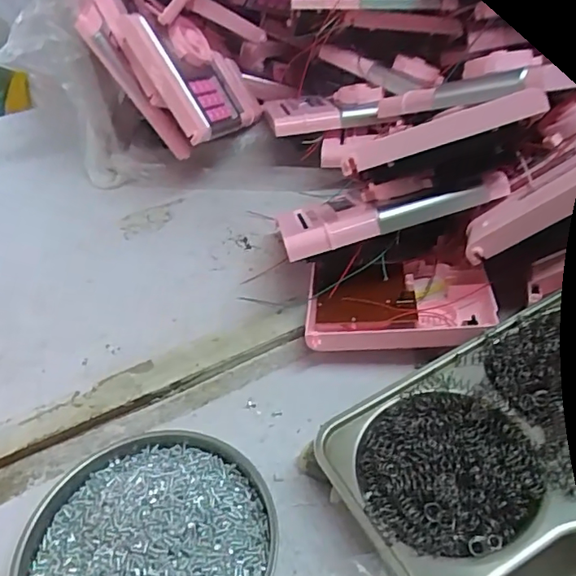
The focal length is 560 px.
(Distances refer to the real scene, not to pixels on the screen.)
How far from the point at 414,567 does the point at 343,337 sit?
0.16 metres

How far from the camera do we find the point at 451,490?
296mm

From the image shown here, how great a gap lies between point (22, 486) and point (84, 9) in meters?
0.44

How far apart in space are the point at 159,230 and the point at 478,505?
388 mm

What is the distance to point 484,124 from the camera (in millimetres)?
346

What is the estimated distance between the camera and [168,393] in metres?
0.40

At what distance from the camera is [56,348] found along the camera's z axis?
43.2cm

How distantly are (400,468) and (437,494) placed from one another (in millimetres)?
23

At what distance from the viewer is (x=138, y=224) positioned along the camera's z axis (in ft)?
1.85

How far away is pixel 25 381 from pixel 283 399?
7.52 inches

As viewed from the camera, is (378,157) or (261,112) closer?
(378,157)

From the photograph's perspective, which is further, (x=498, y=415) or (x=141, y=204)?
(x=141, y=204)

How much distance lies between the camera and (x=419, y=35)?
1.976 ft

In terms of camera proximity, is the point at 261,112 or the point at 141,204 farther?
the point at 261,112

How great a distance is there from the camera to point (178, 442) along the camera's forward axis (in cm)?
35.0

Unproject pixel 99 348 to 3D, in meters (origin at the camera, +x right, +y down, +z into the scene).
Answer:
(-0.145, 0.047, 0.430)

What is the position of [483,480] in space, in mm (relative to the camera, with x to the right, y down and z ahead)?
(104, 102, 297)

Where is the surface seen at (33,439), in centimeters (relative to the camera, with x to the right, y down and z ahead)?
(-16.8, 10.0, 37.0)

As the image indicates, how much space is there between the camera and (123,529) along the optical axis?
0.30 m

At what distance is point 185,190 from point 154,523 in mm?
385

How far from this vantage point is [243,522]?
1.017ft

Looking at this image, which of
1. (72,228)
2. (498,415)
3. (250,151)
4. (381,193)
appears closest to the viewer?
(498,415)

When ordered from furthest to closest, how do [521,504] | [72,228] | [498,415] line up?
[72,228] > [498,415] > [521,504]
